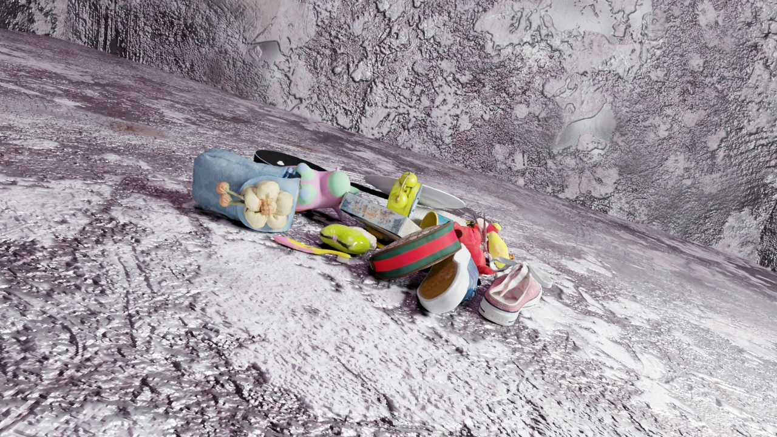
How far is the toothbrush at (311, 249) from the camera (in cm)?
93.9
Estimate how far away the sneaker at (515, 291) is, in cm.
98.4
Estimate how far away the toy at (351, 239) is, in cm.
101.9
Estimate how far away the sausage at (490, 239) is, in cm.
131.8
